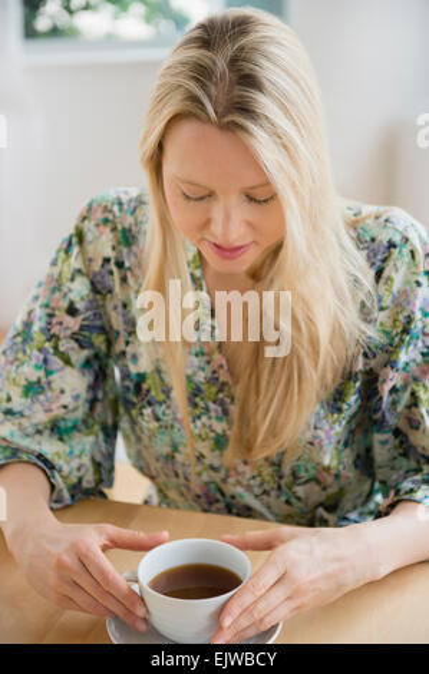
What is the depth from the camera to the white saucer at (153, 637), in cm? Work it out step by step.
Opposite edges: (105, 625), (281, 625)
Actual size across the view ~ 16.9 cm
Apparent size = 281 - 105 = 176 px
Focal length ~ 720 px
Depth = focal length * actual size / apparent size = 720 * 16.9 / 176 = 69.1 cm
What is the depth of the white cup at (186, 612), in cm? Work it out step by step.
Opposite edges: (136, 575), (250, 575)
Actual size across the view ~ 10.5 cm
Apparent size = 250 - 136 = 114 px
Depth = focal length * actual size / apparent size = 720 * 10.5 / 114 = 66.3 cm
